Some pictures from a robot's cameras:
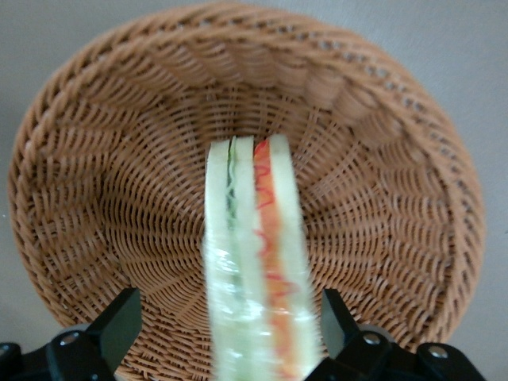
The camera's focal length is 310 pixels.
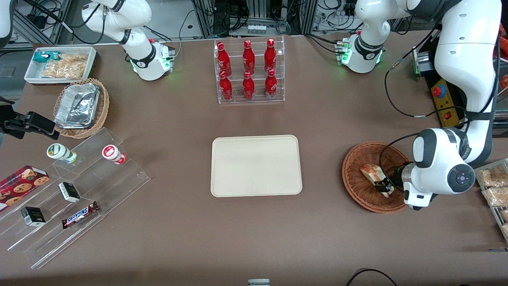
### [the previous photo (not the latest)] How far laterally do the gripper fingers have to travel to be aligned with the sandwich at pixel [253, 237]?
Right: 1.0 cm.

